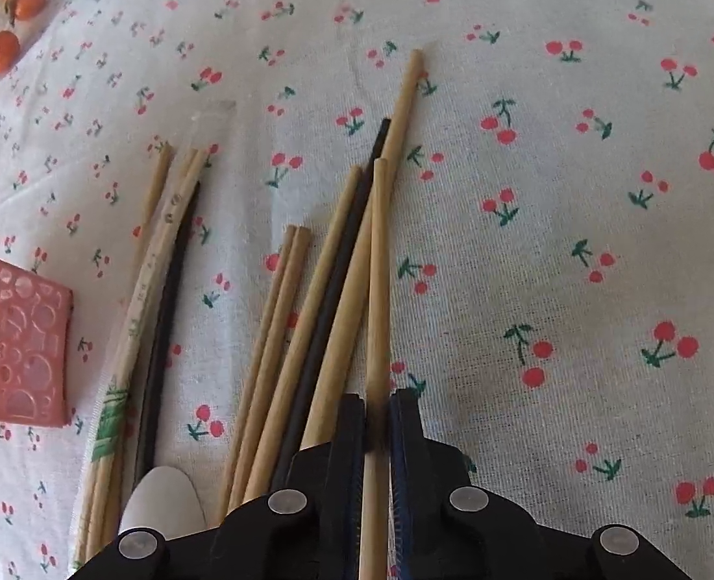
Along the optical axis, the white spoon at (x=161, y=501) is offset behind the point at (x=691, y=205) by 3.0 cm.
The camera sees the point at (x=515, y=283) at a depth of 13.5 cm.
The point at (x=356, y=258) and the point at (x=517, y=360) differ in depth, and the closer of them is the point at (x=517, y=360).
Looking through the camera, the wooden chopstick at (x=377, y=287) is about 14.1 cm away.
